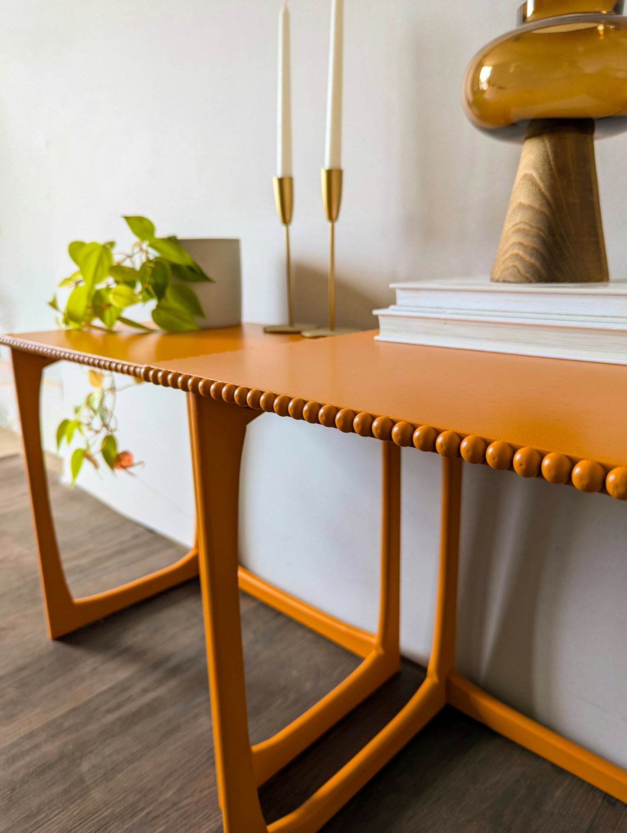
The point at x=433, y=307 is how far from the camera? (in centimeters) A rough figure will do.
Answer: 76
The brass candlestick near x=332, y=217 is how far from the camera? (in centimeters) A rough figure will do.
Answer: 95
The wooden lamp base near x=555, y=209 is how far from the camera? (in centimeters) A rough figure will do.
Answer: 73
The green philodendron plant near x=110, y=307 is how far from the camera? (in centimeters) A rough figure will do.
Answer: 102
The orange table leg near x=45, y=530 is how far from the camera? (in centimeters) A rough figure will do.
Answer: 120
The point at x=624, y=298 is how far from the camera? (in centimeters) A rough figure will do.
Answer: 65
